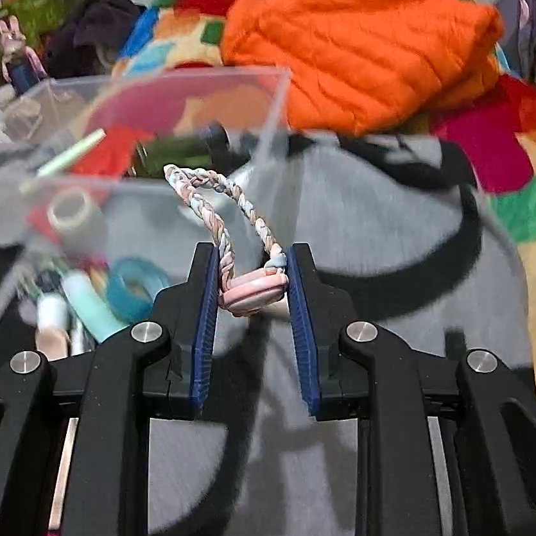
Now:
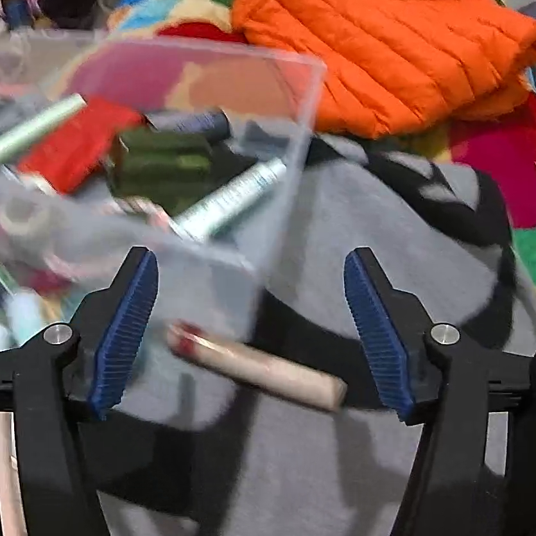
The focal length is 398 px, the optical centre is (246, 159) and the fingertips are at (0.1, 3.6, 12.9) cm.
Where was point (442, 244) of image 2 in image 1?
[407, 195]
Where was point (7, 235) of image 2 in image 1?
[57, 233]
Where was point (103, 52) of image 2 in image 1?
[116, 93]
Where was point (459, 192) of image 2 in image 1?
[421, 156]
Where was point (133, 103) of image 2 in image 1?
[147, 128]
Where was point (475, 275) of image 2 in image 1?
[439, 215]
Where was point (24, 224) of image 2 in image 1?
[72, 219]
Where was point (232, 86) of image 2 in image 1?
[226, 105]
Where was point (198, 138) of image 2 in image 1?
[201, 144]
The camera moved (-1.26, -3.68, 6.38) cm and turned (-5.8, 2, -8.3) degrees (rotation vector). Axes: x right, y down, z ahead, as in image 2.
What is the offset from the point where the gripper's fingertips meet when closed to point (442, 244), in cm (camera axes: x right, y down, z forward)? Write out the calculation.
In image 1: (407, 195)
Lens distortion: too large to triangulate
Estimated depth ≈ 21.3 cm
Right of the camera ≈ 11.7 cm
Down from the camera ≈ 5.1 cm
Offset = (right, down, depth) - fingertips = (11.7, 5.1, 21.3) - (0.1, 3.6, 12.9) = (11.6, 1.5, 8.4) cm
Between the fingers? no
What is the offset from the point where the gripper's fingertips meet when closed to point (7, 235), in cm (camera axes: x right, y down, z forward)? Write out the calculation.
In image 1: (57, 233)
Lens distortion: too large to triangulate
Estimated depth ≈ 18.6 cm
Right of the camera ≈ -13.1 cm
Down from the camera ≈ 4.2 cm
Offset = (right, down, depth) - fingertips = (-13.1, 4.2, 18.6) - (0.1, 3.6, 12.9) = (-13.2, 0.6, 5.7) cm
Between the fingers? no
